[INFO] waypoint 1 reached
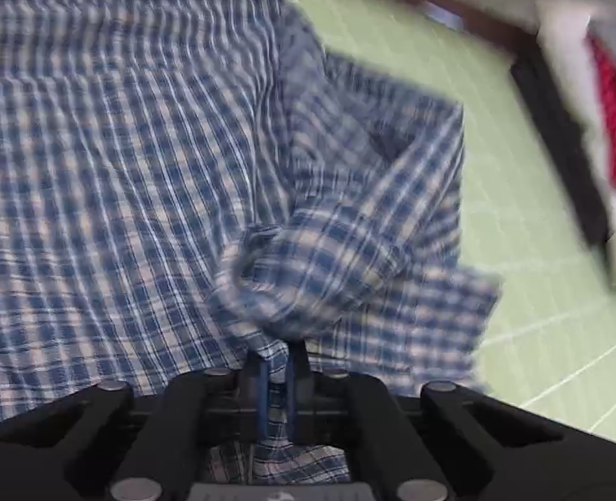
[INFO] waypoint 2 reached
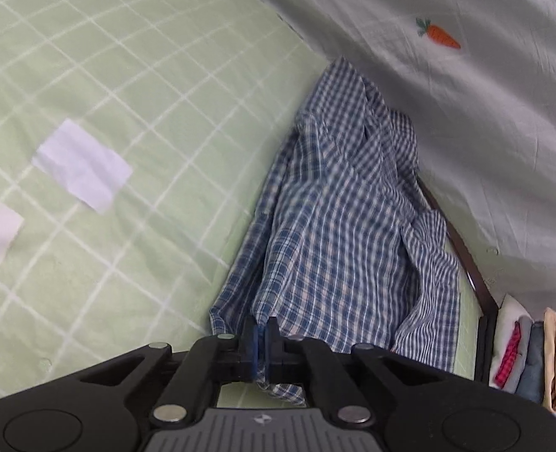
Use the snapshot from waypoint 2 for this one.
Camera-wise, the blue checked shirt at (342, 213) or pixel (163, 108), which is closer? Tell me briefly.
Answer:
That's pixel (163, 108).
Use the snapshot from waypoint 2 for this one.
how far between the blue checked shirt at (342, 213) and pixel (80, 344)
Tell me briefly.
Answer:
It's about 21.4 cm.
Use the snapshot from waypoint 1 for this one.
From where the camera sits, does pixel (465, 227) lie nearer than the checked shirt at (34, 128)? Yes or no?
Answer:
No
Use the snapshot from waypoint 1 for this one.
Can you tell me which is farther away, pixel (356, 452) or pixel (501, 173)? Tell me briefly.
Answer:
The more distant is pixel (501, 173).
